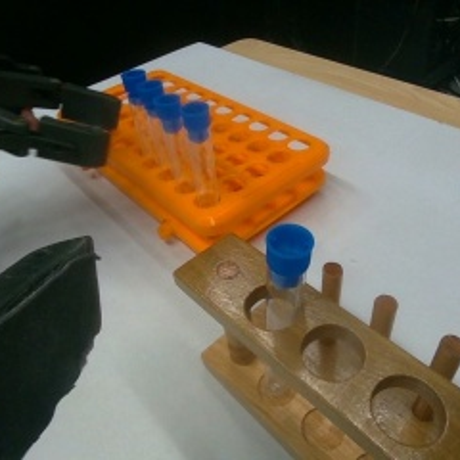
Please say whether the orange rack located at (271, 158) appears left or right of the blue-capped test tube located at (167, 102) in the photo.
right
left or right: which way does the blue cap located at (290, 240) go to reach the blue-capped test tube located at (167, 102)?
left
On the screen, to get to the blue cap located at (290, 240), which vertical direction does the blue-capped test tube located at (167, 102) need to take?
down
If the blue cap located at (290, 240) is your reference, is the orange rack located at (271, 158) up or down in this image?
up
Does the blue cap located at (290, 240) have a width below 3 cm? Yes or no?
yes
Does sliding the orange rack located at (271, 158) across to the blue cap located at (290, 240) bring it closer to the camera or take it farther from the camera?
closer
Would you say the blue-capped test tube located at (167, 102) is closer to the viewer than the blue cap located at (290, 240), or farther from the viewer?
farther
